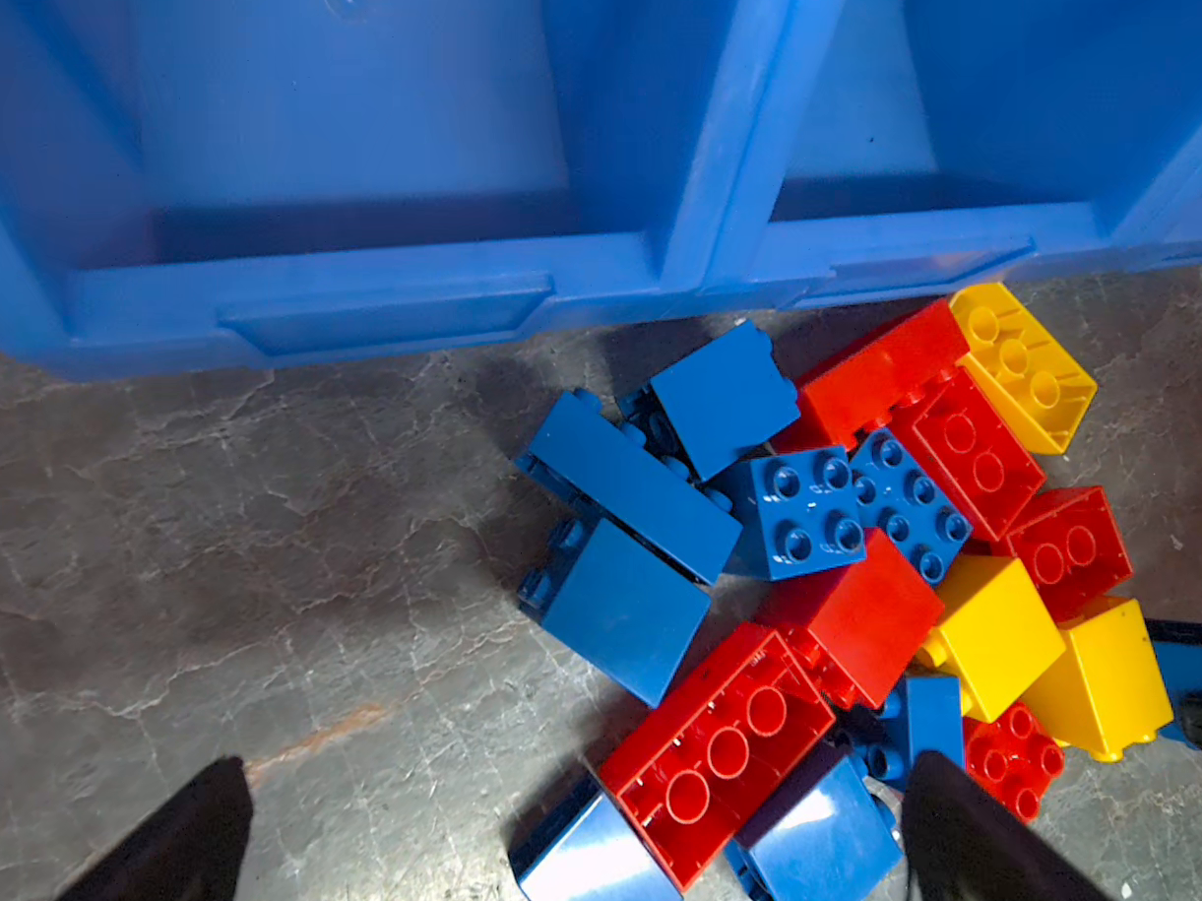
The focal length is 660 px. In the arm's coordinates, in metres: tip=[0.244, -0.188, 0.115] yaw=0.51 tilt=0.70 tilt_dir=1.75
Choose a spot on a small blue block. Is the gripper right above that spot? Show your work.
Small blue block: pixel (795, 502)
Spot straight below the gripper: (482, 661)
Error right in the picture ≈ 0.083 m
Error up in the picture ≈ 0.042 m
Picture right, in the arm's axes = (cos(yaw), sin(yaw)) = (cos(0.51), sin(0.51)) = (0.873, 0.488)
Picture up, in the arm's axes = (-sin(yaw), cos(yaw)) = (-0.488, 0.873)
Move = error right · picture right + error up · picture up = 0.083 · (0.873, 0.488) + 0.042 · (-0.488, 0.873) = (0.052, 0.077) m
Target = tip + move = (0.244, -0.188) + (0.052, 0.077) = (0.296, -0.111) m
Length of the move = √(0.052² + 0.077²) = 0.093 m
Lined up (within 0.02 m)? 0.093 ≥ 0.02, so no
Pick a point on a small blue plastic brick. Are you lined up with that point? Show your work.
Small blue plastic brick: pixel (593, 879)
Spot straight below the gripper: (482, 661)
Error right in the picture ≈ 0.029 m
Error up in the picture ≈ -0.052 m
Picture right, in the arm's axes = (cos(yaw), sin(yaw)) = (cos(0.51), sin(0.51)) = (0.873, 0.488)
Picture up, in the arm's axes = (-sin(yaw), cos(yaw)) = (-0.488, 0.873)
Move = error right · picture right + error up · picture up = 0.029 · (0.873, 0.488) + (-0.052) · (-0.488, 0.873) = (0.051, -0.031) m
Target = tip + move = (0.244, -0.188) + (0.051, -0.031) = (0.295, -0.219) m
Length of the move = √(0.051² + (-0.031)²) = 0.060 m
Lined up (within 0.02 m)? 0.060 ≥ 0.02, so no
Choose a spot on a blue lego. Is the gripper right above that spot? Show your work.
Blue lego: pixel (612, 601)
Spot straight below the gripper: (482, 661)
Error right in the picture ≈ 0.030 m
Error up in the picture ≈ 0.017 m
Picture right, in the arm's axes = (cos(yaw), sin(yaw)) = (cos(0.51), sin(0.51)) = (0.873, 0.488)
Picture up, in the arm's axes = (-sin(yaw), cos(yaw)) = (-0.488, 0.873)
Move = error right · picture right + error up · picture up = 0.030 · (0.873, 0.488) + 0.017 · (-0.488, 0.873) = (0.018, 0.029) m
Target = tip + move = (0.244, -0.188) + (0.018, 0.029) = (0.262, -0.159) m
Length of the move = √(0.018² + 0.029²) = 0.034 m
Lined up (within 0.02 m)? 0.034 ≥ 0.02, so no
